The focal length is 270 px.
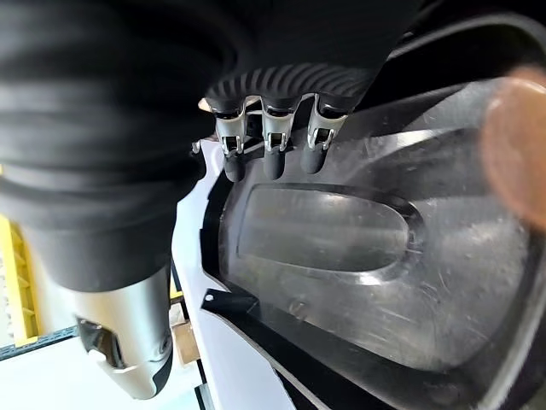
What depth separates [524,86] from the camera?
10.7 cm

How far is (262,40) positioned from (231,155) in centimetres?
10.5

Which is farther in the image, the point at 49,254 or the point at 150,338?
the point at 150,338

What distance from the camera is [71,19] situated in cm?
3.8

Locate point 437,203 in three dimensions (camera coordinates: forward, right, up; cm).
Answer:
(13.3, 8.8, 0.7)

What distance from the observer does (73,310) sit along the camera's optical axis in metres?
0.070

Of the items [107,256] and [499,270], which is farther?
[499,270]

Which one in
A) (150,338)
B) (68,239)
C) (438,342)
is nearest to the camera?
(68,239)

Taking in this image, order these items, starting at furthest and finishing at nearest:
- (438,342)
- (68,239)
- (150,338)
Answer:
1. (438,342)
2. (150,338)
3. (68,239)

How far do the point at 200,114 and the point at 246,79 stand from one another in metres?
0.021

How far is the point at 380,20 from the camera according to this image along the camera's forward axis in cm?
6.0

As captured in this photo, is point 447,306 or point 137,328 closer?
point 137,328

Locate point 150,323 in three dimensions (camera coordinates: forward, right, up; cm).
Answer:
(7.9, -3.2, -3.1)

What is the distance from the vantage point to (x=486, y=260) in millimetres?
114

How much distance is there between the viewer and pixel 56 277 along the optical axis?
64 millimetres

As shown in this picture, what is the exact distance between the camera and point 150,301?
7.6cm

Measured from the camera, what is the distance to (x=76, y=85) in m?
0.042

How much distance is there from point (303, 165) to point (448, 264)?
0.091 m

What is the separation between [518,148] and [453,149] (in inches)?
0.97

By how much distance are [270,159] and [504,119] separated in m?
0.112

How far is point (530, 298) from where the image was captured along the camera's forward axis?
0.097 m

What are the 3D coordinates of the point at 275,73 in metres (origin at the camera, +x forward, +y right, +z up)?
(0.072, 0.004, 0.039)

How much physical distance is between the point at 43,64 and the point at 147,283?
0.052 m
